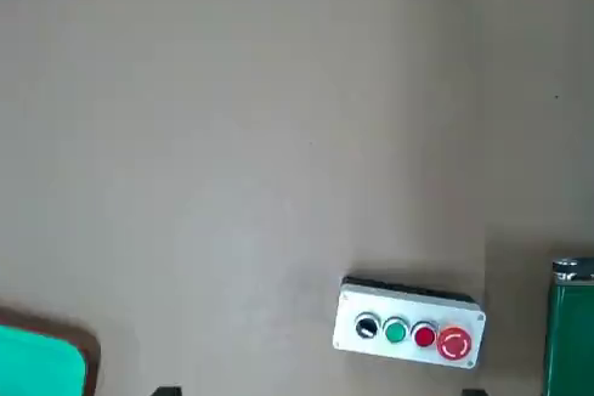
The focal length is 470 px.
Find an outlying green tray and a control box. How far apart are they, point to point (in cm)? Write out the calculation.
Outlying green tray: pixel (37, 363), depth ≈ 61.8 cm
Control box: pixel (390, 321), depth ≈ 53.5 cm
Gap across the image ≈ 46.6 cm
Depth gap = 61.8 - 53.5 = 8.3 cm
Distance = √(gap across the image² + depth gap²) = √(46.6² + 8.3²) = 47.3 cm
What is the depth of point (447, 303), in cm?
55.2
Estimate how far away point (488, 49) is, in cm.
55.1
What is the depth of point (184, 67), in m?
0.556
